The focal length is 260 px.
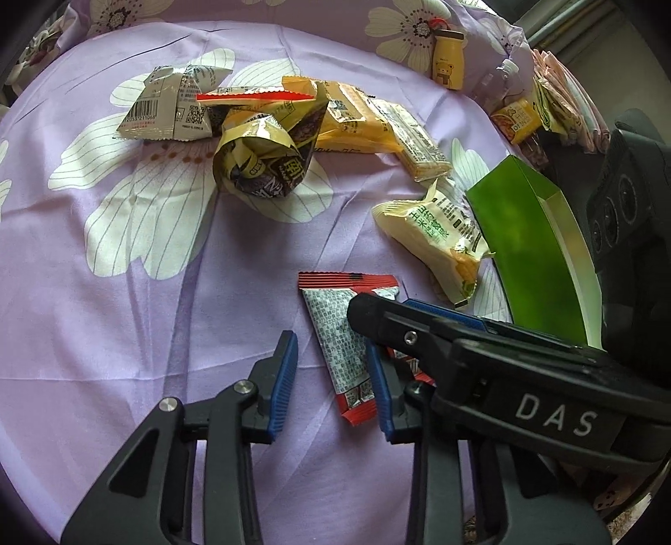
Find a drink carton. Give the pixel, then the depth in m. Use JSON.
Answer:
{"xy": [518, 120], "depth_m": 0.421}

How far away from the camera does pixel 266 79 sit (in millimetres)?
194

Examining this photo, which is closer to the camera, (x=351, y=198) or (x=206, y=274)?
(x=206, y=274)

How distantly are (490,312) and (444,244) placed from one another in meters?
0.089

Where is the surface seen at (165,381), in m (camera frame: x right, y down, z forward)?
(-0.081, 0.051, 0.094)

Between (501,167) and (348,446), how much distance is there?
0.847 feet

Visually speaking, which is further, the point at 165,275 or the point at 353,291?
the point at 353,291

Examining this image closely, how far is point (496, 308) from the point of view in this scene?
0.200 metres

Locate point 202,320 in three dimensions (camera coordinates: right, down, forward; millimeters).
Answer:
(-66, 23, 113)

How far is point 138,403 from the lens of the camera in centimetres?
8.3

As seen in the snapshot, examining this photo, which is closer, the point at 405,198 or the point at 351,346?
the point at 351,346

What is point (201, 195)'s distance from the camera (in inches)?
5.25

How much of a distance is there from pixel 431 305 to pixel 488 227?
0.500 feet

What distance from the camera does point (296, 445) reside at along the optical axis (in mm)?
106

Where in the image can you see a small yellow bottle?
(449, 63)

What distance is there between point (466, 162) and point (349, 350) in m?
0.285

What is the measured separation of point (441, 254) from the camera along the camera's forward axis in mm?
162

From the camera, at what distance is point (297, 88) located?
172 millimetres

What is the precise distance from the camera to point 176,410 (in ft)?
0.202
